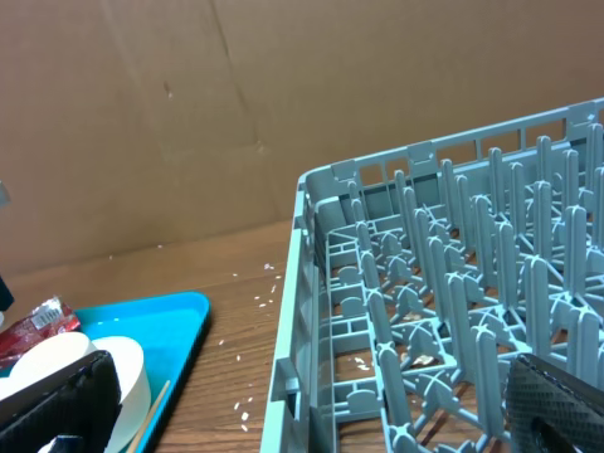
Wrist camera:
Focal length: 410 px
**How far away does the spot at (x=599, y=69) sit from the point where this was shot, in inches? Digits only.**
20.3

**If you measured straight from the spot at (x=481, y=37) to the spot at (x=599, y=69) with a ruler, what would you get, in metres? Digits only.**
0.162

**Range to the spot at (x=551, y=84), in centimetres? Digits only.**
52.8

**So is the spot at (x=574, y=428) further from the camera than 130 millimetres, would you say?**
no

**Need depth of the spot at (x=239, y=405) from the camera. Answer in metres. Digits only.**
0.335

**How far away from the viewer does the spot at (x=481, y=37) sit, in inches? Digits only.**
20.2

